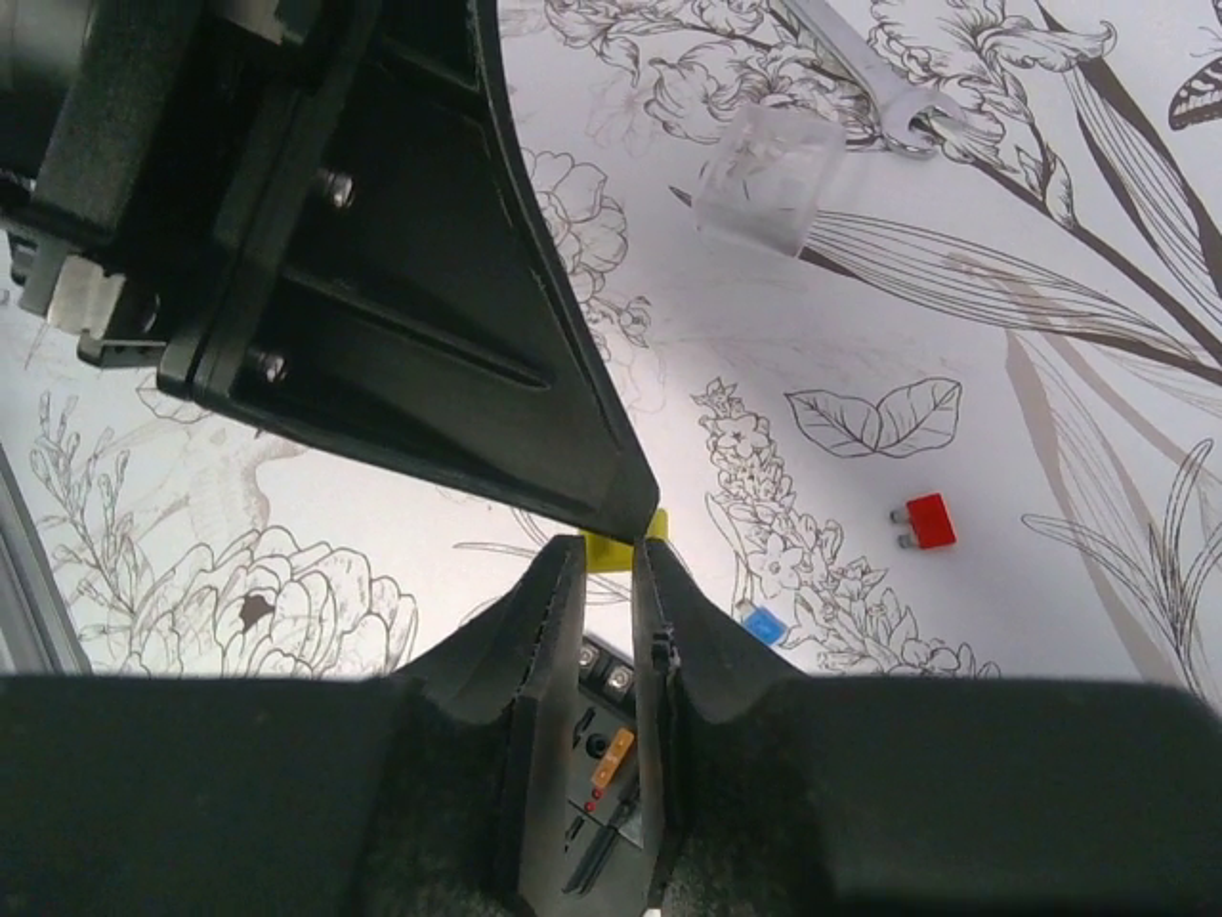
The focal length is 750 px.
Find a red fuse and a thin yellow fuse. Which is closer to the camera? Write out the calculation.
Red fuse: pixel (927, 514), depth ≈ 27.1 cm
Thin yellow fuse: pixel (608, 554), depth ≈ 15.2 cm
Depths: 15.2 < 27.1
Closer: thin yellow fuse
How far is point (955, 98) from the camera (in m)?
0.34
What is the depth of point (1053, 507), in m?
0.27
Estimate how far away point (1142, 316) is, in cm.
28.5
